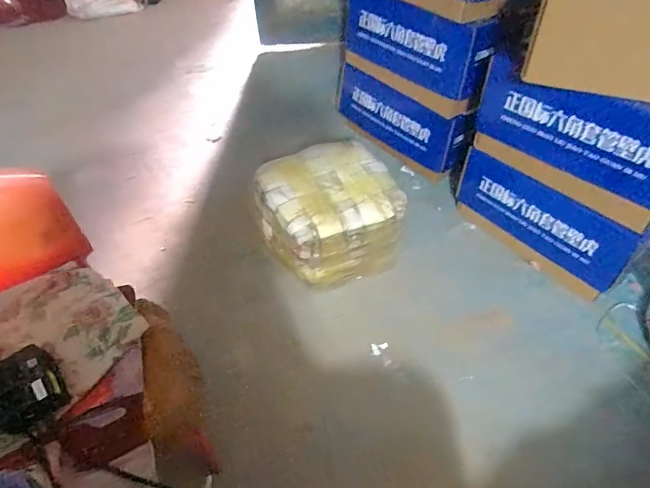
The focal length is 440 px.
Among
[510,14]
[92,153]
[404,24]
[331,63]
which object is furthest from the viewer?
[331,63]

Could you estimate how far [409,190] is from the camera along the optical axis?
1252 mm

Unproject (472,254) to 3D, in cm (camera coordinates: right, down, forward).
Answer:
(37.0, 2.6, 110.8)

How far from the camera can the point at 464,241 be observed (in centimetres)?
112.6

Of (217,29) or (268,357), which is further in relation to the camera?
(217,29)

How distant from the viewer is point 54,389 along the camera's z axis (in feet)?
1.724

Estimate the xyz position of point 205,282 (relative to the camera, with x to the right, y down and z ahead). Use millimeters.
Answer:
(-268, 86, 992)

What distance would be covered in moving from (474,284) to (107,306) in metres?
0.818

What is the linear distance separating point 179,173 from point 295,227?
1.832 ft

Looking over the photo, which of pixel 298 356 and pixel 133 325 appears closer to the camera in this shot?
pixel 133 325

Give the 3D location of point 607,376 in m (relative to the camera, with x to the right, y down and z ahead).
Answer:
(0.555, 0.260, 0.869)

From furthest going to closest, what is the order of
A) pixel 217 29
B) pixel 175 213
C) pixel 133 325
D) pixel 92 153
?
pixel 217 29
pixel 92 153
pixel 175 213
pixel 133 325

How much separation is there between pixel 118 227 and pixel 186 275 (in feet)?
0.872

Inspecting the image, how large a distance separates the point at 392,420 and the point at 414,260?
1.551 ft

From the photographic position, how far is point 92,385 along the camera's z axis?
56.2 centimetres

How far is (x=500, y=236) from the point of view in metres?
1.066

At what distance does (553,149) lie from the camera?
0.869 metres

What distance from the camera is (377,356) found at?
0.905 metres

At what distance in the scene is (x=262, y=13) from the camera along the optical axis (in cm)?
172.8

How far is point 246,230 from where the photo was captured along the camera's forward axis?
3.517ft

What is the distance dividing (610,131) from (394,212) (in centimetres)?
40.3

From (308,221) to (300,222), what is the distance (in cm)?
1.5

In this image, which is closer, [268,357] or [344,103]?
[268,357]
